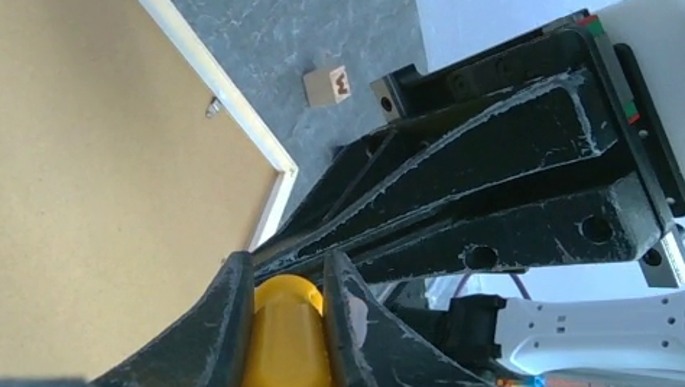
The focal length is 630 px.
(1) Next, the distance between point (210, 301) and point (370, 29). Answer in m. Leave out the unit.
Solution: 0.63
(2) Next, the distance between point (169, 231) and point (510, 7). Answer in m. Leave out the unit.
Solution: 0.57
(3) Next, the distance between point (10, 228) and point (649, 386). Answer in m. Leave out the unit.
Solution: 0.48
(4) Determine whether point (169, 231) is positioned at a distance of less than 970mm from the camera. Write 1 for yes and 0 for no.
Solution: 1
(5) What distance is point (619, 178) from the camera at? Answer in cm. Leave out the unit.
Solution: 16
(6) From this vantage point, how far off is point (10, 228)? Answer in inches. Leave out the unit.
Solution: 12
